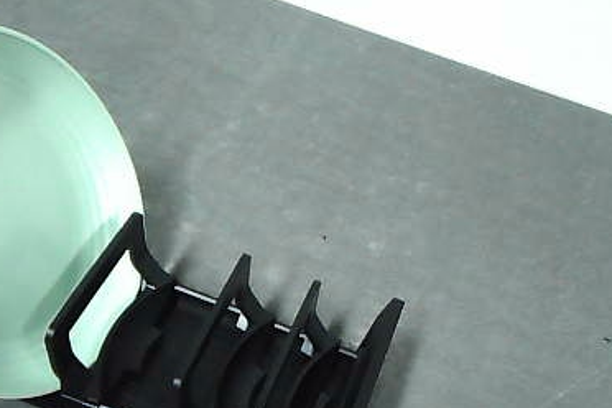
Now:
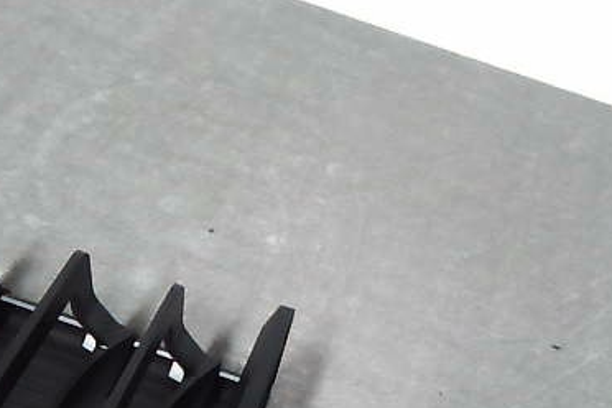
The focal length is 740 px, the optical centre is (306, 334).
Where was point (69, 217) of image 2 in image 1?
[215, 225]
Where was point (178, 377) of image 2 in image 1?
[308, 352]
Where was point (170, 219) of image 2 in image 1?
[292, 228]
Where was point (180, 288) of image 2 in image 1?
[317, 285]
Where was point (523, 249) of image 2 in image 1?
[582, 257]
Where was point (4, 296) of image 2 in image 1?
[176, 286]
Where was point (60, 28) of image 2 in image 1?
[196, 67]
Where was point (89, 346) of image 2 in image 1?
[242, 326]
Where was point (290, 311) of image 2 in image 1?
[400, 303]
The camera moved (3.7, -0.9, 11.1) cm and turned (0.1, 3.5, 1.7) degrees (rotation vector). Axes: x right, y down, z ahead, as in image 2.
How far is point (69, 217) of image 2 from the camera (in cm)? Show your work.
Same point in image 1: (215, 225)
Lens distortion: small
Without the rotation = (215, 225) rotated by (-0.1, -3.5, -1.7) degrees = (166, 229)
Parallax in x = 166 - 69 = 97 px
Pixels from centre = 166 - 306 = -140 px
Depth = (focal length * move right - pixels from centre * move ahead) / parallax = (740 * 3.7 - (-140) * 11.1) / 97 = (2738 - (-1554)) / 97 = 4292 / 97 = 44.2 cm
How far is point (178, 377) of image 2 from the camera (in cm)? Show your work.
Same point in image 1: (308, 352)
Lens distortion: small
Without the rotation = (308, 352) rotated by (-0.1, -3.5, -1.7) degrees = (263, 354)
Parallax in x = 263 - 178 = 85 px
Pixels from centre = 263 - 306 = -43 px
Depth = (focal length * move right - pixels from centre * move ahead) / parallax = (740 * 3.7 - (-43) * 11.1) / 85 = (2738 - (-477.3)) / 85 = 3215.3 / 85 = 37.8 cm
